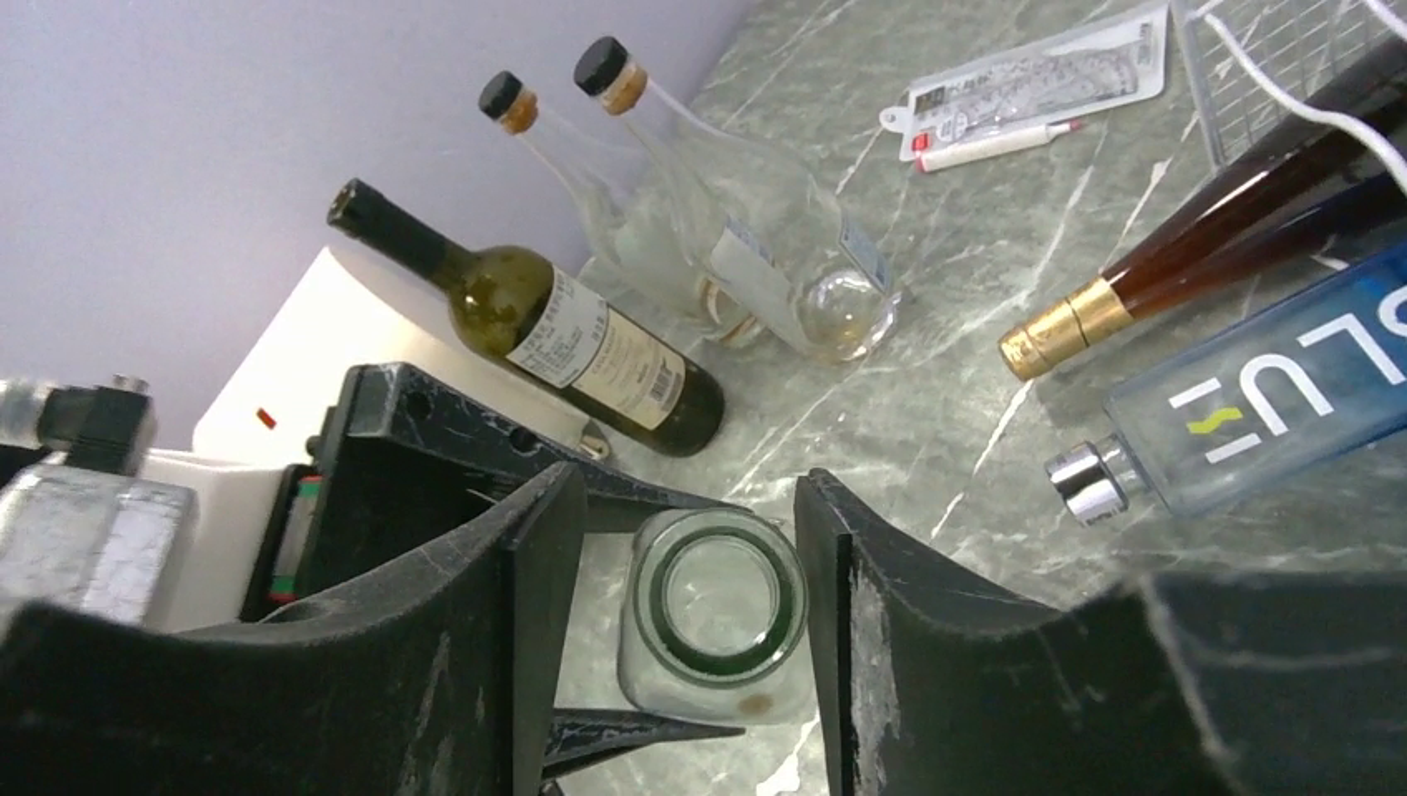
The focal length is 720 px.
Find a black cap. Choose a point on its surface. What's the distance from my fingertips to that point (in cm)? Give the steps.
Where the fingertips would meet: at (688, 485), depth ~ 14.9 cm
Black cap: at (603, 62), depth ~ 33.5 cm
Ahead = object depth - fingertip depth = 33.5 - 14.9 = 18.6 cm
Right of the fingertips ~ -4.7 cm
Down from the fingertips ~ -17.4 cm
Straight-line distance = sqrt(ahead**2 + right**2 + down**2) = sqrt(18.6**2 + (-4.7)**2 + (-17.4)**2) = 25.9 cm
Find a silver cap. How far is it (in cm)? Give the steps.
Pixel: (1077, 471)
Edge pixels: (1067, 453), (1106, 518)
Span in pixels = sqrt((1106 - 1067)**2 + (518 - 453)**2) = 76 px
True span ~ 3.2 cm
Distance = focal length * true span / span in pixels = 720 * 3.2 / 76 = 30.3 cm
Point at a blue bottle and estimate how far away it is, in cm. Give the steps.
Pixel: (1276, 397)
Edge pixels: (1216, 337), (1285, 475)
Span in pixels = sqrt((1285 - 1216)**2 + (475 - 337)**2) = 154 px
True span ~ 5.7 cm
Distance = focal length * true span / span in pixels = 720 * 5.7 / 154 = 26.6 cm
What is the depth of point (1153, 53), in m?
0.444
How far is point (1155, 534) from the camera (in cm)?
33.9
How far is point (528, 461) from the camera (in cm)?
20.7
